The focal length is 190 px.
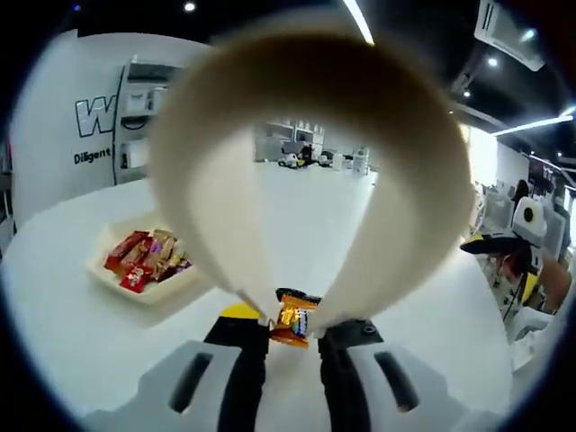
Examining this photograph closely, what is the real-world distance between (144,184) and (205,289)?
650 mm

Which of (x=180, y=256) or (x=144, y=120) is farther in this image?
(x=144, y=120)

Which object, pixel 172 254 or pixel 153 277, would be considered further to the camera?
pixel 172 254

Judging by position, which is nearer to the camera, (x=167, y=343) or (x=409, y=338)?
(x=167, y=343)

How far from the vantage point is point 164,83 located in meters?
1.495

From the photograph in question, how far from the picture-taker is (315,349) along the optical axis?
130mm

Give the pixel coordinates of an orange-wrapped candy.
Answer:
(294, 322)

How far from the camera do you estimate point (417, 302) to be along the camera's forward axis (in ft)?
0.585

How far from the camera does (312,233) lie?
13.25 inches

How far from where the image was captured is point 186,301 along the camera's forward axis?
159mm

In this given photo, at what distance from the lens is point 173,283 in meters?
0.149

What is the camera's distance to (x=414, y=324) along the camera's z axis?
0.148 metres

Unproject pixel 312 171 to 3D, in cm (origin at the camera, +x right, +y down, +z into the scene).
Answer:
(11.8, -25.8, 106.2)

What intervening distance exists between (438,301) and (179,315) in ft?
0.986

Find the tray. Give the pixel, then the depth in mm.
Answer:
(148, 292), 126 mm

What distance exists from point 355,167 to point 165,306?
3.848ft

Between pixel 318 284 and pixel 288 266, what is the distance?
0.047m

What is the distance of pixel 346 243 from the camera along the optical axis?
0.310m

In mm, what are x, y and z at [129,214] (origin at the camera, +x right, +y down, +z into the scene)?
(-371, -5, 315)
